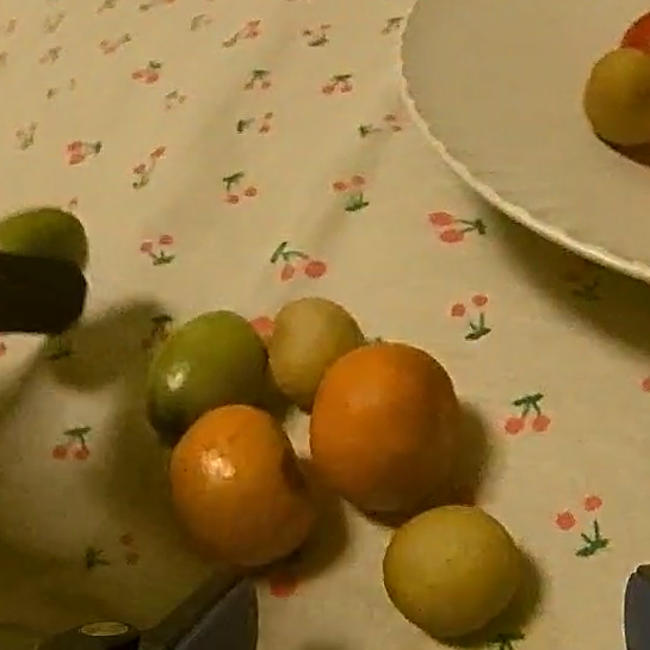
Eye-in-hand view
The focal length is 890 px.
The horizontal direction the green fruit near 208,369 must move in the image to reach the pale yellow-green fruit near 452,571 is right.
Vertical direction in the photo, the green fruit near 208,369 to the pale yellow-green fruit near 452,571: down.
